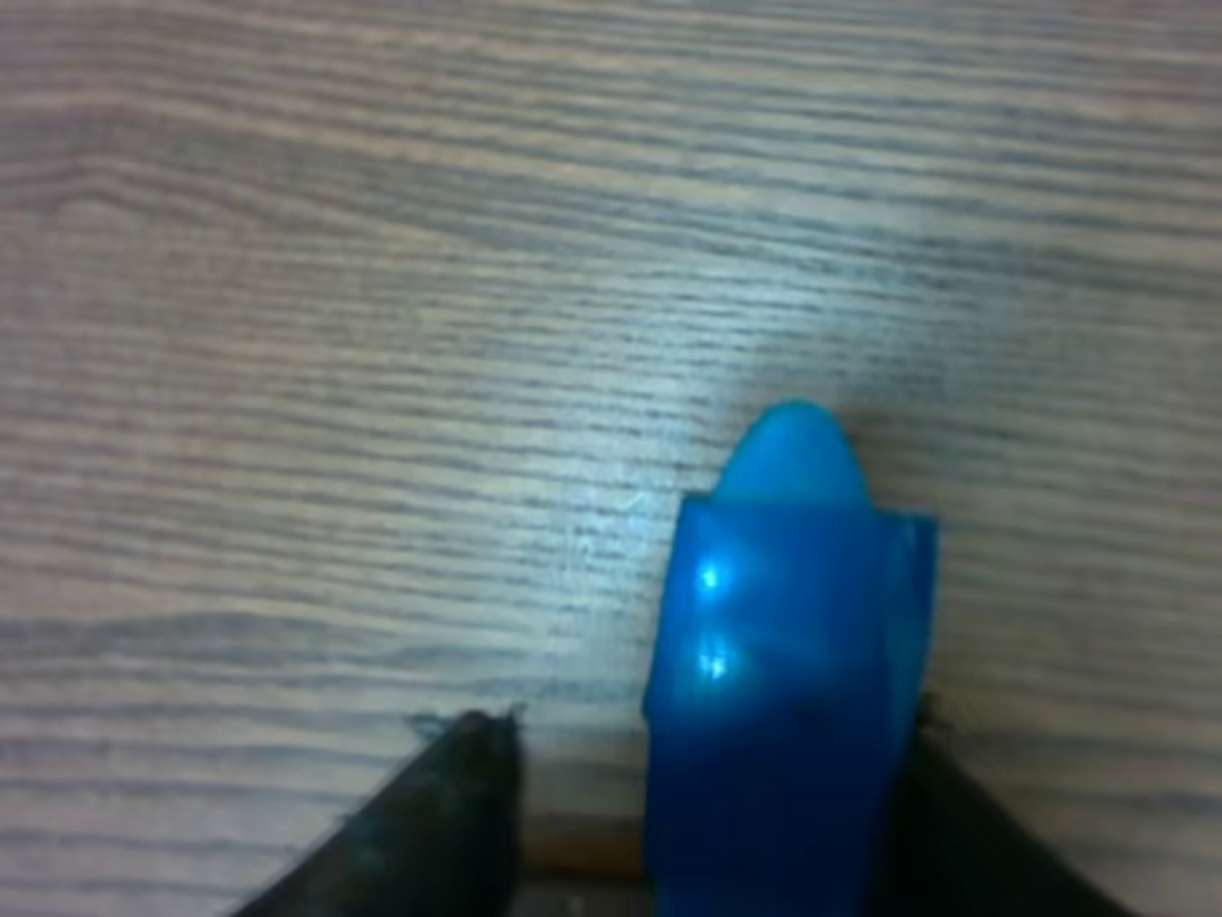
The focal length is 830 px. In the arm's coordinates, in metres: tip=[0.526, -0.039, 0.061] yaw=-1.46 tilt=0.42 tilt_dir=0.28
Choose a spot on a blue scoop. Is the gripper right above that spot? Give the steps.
Blue scoop: pixel (793, 645)
Going straight down, the gripper lands at: (701, 758)
Error right in the image ≈ 0.010 m
Error up in the image ≈ 0.018 m
Image right, in the arm's axes = (cos(yaw), sin(yaw)) = (cos(-1.46), sin(-1.46)) = (0.111, -0.994)
Image up, in the arm's axes = (-sin(yaw), cos(yaw)) = (0.994, 0.111)
Move = error right × image right + error up × image up = 0.010 × (0.111, -0.994) + 0.018 × (0.994, 0.111) = (0.019, -0.008) m
New position = tip + move = (0.526, -0.039) + (0.019, -0.008) = (0.545, -0.047) m
Length of the move = √(0.019² + (-0.008)²) = 0.021 m
Lined up (within 0.02 m)? 0.021 ≥ 0.02, so no
